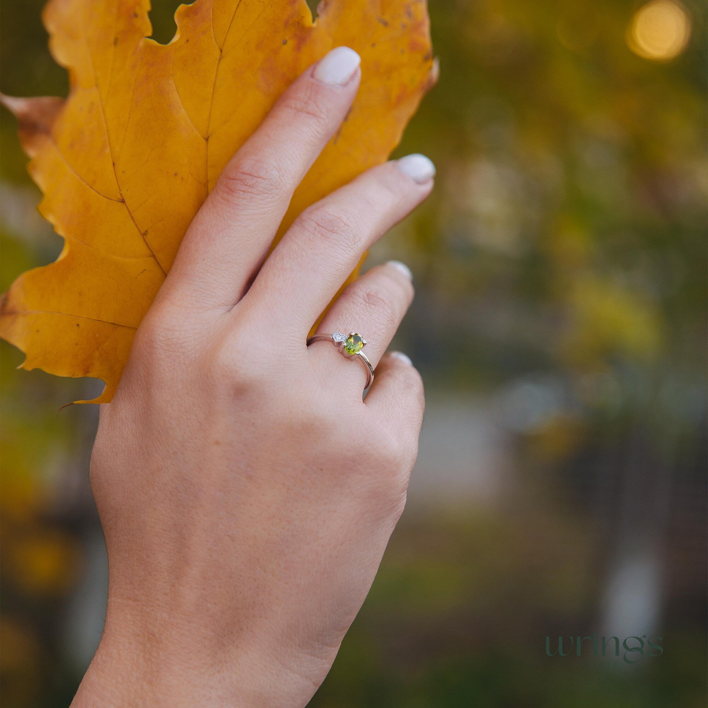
Less than 20 inches between the lens and the silver ring? (Y/N)
Answer: Y
What is the distance between the camera and the point at (x=67, y=49)?
Answer: 8.4 inches
From the camera, how far is the point at (x=119, y=530)?
Answer: 9.5 inches
How far from the camera would you say the point at (x=208, y=146) is?
Answer: 9.7 inches
